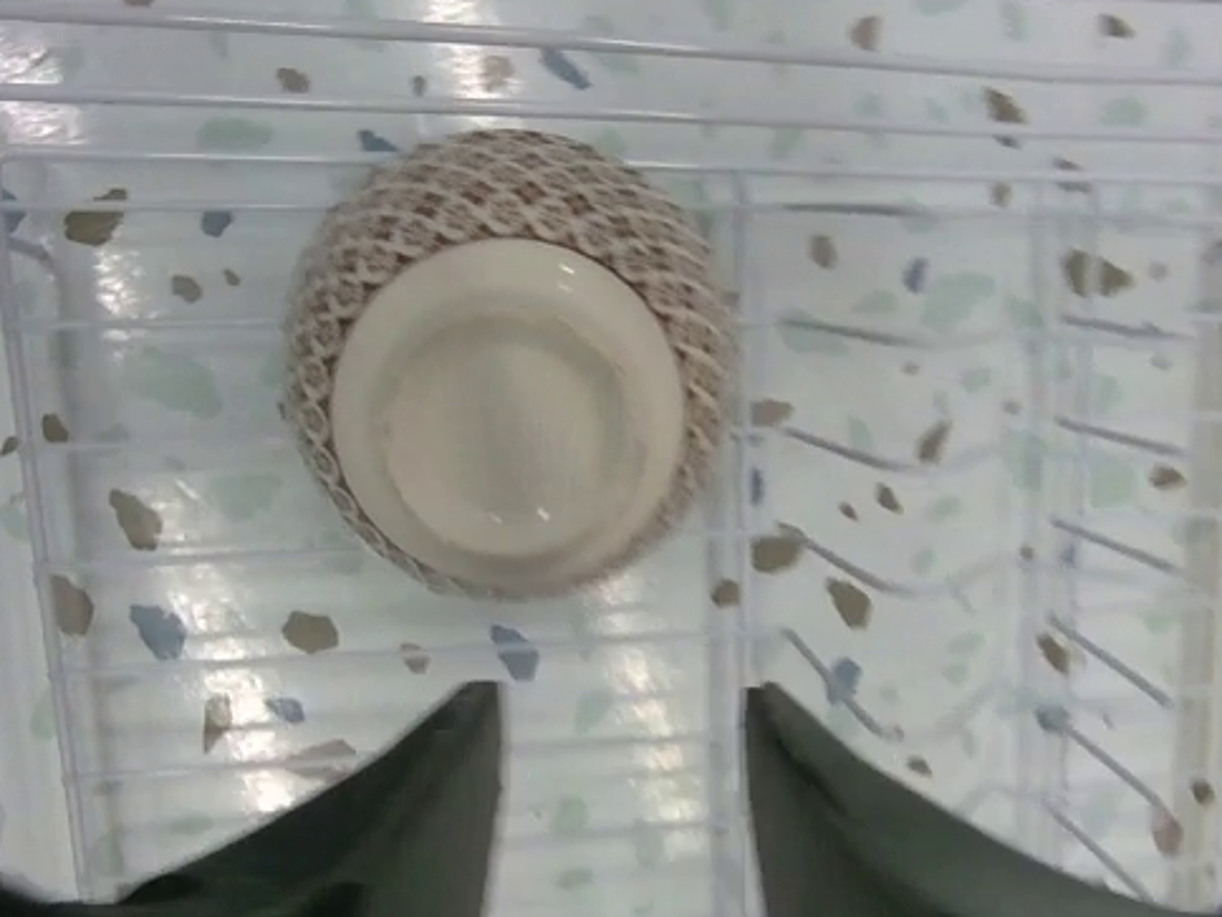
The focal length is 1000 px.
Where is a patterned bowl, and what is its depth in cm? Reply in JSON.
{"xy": [511, 327], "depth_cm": 20.0}
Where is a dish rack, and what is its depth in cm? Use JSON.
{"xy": [975, 516], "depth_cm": 32.8}
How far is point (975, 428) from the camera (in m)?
0.324
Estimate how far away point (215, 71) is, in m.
0.268
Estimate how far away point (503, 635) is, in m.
0.304
